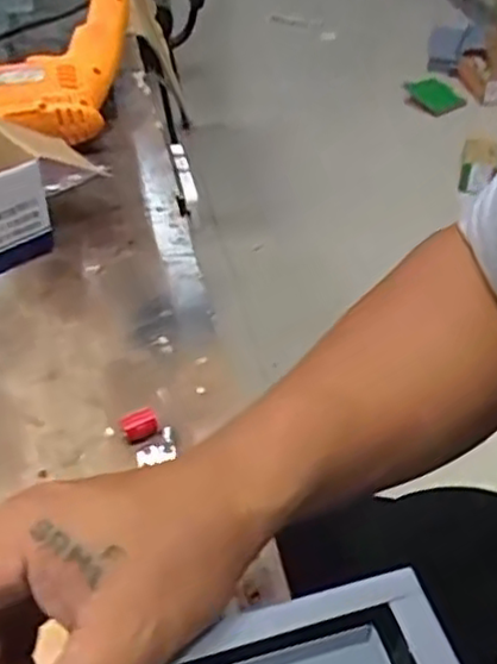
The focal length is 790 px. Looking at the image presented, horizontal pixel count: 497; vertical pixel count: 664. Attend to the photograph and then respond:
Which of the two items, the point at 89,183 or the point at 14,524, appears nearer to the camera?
the point at 14,524

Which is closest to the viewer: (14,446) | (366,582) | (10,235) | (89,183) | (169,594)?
(169,594)

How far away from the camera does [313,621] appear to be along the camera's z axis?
284mm

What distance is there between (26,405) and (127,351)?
80 millimetres

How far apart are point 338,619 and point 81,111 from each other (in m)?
0.574

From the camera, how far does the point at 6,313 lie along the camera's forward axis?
0.583 metres

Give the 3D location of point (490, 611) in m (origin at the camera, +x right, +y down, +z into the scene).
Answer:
(0.155, 0.179, 0.492)

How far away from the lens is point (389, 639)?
28.4 centimetres

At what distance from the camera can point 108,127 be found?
0.812 m

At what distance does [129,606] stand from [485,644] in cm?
30.9

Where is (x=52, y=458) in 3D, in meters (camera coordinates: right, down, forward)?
(-0.120, 0.078, 0.481)

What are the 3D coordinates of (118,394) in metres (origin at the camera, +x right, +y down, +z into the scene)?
(-0.087, 0.042, 0.524)

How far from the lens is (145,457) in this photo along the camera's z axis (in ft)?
1.571

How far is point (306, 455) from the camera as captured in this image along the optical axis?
318 millimetres

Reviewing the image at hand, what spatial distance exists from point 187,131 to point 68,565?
1.958 metres

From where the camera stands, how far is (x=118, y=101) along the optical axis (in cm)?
88.5

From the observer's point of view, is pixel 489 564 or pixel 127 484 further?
pixel 489 564

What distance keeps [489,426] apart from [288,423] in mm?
148

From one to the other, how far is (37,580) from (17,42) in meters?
0.744

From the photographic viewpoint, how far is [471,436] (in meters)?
0.420

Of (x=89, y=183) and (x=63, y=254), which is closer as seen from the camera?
(x=63, y=254)

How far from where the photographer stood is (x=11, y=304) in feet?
1.936

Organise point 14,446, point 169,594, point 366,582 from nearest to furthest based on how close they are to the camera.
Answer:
point 169,594, point 366,582, point 14,446
